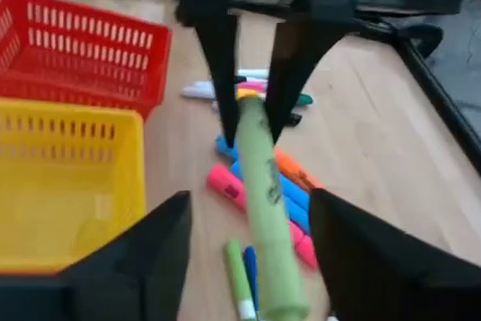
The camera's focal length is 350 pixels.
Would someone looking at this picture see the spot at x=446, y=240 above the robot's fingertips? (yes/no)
no
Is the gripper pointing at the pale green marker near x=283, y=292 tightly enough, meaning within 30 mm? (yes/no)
no
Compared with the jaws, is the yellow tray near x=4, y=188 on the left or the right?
left
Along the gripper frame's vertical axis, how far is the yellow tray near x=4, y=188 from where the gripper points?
down: 2.5 in
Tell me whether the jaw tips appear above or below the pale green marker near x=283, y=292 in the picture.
above
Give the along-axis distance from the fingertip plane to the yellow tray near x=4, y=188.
5.1 in
